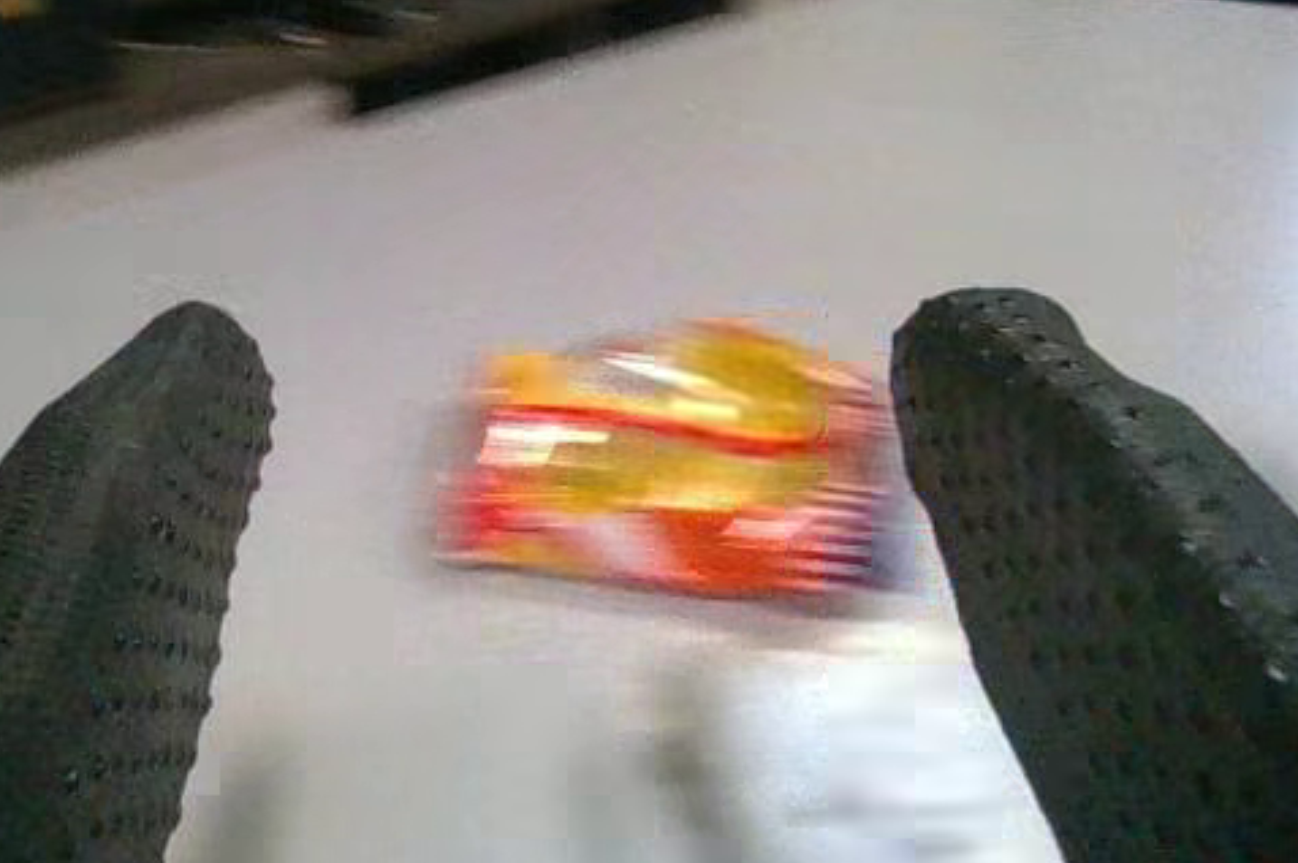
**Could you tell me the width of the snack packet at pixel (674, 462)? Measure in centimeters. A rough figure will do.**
10

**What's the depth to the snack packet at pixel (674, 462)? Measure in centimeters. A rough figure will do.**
25

